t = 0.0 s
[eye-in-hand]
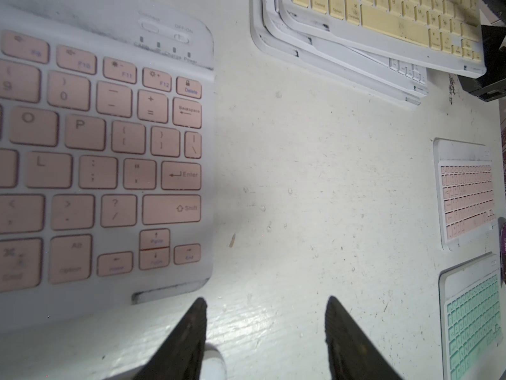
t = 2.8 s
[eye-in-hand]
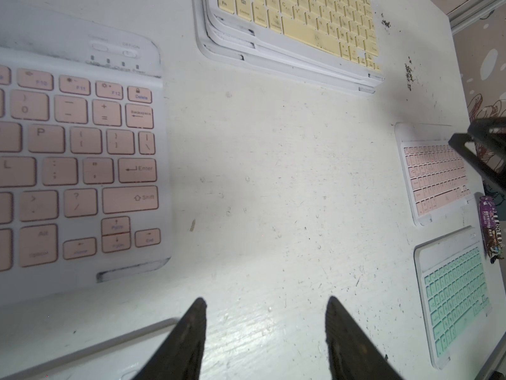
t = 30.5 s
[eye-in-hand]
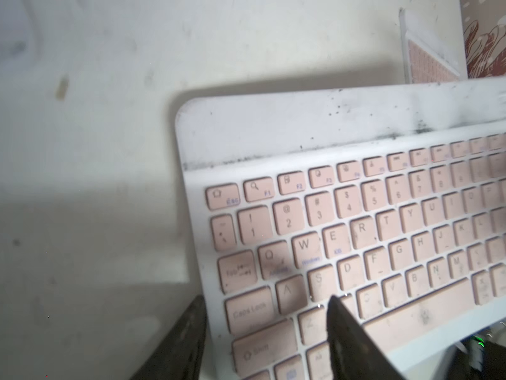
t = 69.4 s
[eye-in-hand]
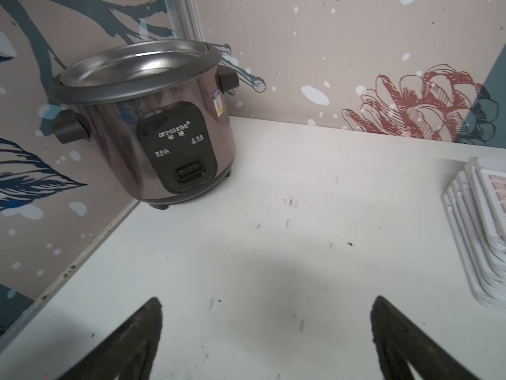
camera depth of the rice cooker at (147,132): 22.8 cm
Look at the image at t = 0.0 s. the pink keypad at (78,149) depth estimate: 9.8 cm
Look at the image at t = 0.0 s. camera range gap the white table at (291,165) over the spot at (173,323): 4.3 cm
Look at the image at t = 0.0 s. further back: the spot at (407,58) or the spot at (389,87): the spot at (389,87)
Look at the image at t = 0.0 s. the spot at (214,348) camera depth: 13.0 cm
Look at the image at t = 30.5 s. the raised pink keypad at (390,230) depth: 11.6 cm
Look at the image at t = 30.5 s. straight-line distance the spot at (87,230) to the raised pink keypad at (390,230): 14.1 cm
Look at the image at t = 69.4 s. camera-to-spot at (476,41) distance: 30.0 cm
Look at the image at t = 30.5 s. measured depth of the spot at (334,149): 11.0 cm
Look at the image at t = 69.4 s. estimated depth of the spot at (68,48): 29.4 cm
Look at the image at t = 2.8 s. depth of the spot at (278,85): 21.1 cm
